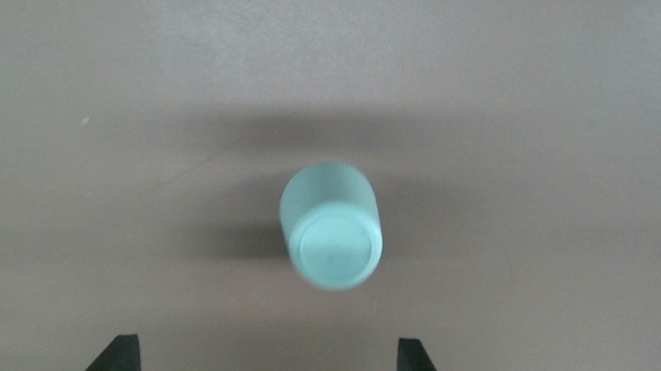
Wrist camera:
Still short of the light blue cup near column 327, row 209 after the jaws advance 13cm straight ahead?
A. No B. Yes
A
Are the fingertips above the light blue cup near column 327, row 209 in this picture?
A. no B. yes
A
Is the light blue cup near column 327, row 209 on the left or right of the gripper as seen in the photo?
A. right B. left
A
